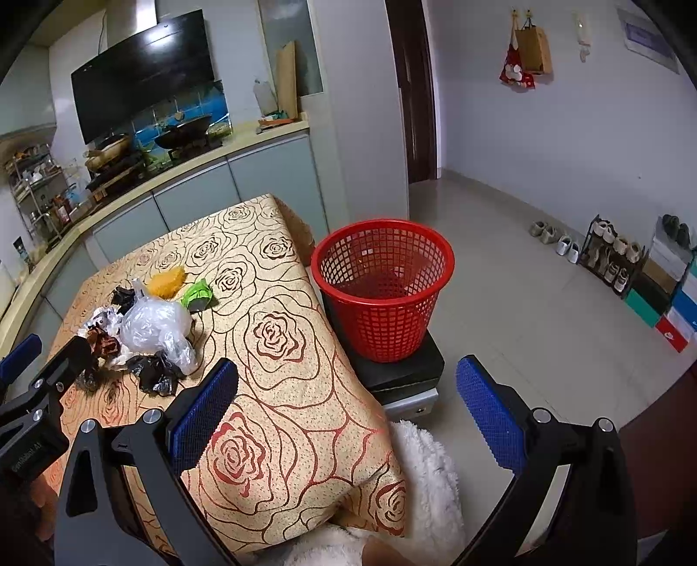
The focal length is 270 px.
depth of the black stool: 44.1cm
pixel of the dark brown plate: not visible
measured depth of point (381, 408): 22.8cm
